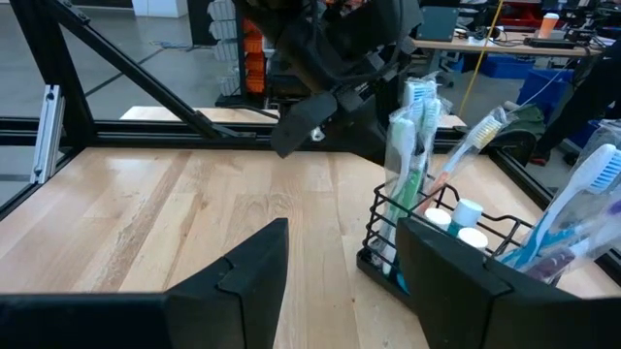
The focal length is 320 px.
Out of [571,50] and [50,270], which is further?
[571,50]

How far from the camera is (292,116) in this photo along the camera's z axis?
0.682 feet

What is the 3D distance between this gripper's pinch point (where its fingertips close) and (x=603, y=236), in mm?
184

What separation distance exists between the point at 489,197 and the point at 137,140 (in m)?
0.582

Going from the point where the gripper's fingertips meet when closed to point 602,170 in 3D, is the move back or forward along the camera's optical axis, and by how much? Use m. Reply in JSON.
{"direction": "forward", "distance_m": 0.070}

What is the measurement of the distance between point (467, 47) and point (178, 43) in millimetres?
3531

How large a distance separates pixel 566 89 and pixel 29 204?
322.3 centimetres

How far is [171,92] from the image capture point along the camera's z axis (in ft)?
1.658

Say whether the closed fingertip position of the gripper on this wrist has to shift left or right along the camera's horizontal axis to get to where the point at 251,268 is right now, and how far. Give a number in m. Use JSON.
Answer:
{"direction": "left", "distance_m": 0.024}

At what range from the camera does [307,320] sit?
0.966 ft

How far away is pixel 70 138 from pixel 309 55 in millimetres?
484

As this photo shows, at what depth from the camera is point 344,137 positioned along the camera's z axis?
0.851 ft

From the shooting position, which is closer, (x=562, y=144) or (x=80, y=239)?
(x=80, y=239)

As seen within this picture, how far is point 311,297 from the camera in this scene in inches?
12.46

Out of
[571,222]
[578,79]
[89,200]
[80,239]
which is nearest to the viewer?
[571,222]

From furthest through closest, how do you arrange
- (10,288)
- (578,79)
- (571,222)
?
1. (578,79)
2. (10,288)
3. (571,222)

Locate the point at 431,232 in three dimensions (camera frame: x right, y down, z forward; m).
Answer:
(0.035, 0.016, 0.091)

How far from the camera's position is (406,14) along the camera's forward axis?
220mm

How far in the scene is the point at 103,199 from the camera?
425mm

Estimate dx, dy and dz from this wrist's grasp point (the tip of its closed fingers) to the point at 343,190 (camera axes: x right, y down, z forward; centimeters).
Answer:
(3.7, 0.2, 36.1)

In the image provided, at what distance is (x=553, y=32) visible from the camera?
7.275ft

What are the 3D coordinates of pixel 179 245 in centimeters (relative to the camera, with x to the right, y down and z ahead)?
(-15.5, 8.0, 36.4)

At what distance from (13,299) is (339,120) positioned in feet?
0.725

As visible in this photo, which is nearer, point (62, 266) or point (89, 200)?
point (62, 266)

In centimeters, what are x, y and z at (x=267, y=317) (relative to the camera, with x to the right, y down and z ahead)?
(-1.1, 3.4, 7.6)

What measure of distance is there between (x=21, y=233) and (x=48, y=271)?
87 millimetres

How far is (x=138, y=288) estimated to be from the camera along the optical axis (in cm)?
31.4
